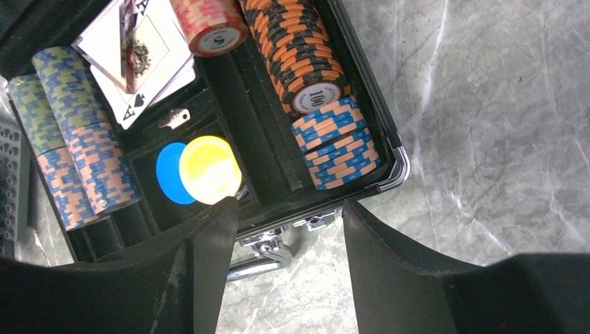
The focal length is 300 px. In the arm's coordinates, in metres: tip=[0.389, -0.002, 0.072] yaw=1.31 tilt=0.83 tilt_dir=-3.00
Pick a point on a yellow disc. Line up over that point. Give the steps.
Yellow disc: pixel (209, 170)
Spot straight below the gripper: (306, 193)
Offset right in the picture ≈ -0.081 m
Offset up in the picture ≈ 0.006 m
Picture right, in the arm's axes = (cos(yaw), sin(yaw)) = (cos(1.31), sin(1.31)) = (0.258, 0.966)
Picture up, in the arm's axes = (-sin(yaw), cos(yaw)) = (-0.966, 0.258)
Move = offset right × picture right + offset up × picture up = -0.081 × (0.258, 0.966) + 0.006 × (-0.966, 0.258) = (-0.027, -0.077) m
New position = tip + move = (0.389, -0.002) + (-0.027, -0.077) = (0.362, -0.079) m
Length of the move = √((-0.027)² + (-0.077)²) = 0.082 m
Lined up already (within 0.02 m)? 0.082 ≥ 0.02, so no
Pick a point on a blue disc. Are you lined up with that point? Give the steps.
Blue disc: pixel (168, 158)
Spot straight below the gripper: (306, 193)
Offset right in the picture ≈ -0.128 m
Offset up in the picture ≈ 0.013 m
Picture right, in the arm's axes = (cos(yaw), sin(yaw)) = (cos(1.31), sin(1.31)) = (0.258, 0.966)
Picture up, in the arm's axes = (-sin(yaw), cos(yaw)) = (-0.966, 0.258)
Move = offset right × picture right + offset up × picture up = -0.128 × (0.258, 0.966) + 0.013 × (-0.966, 0.258) = (-0.046, -0.120) m
New position = tip + move = (0.389, -0.002) + (-0.046, -0.120) = (0.343, -0.122) m
Length of the move = √((-0.046)² + (-0.120)²) = 0.129 m
Lined up (within 0.02 m)? 0.129 ≥ 0.02, so no
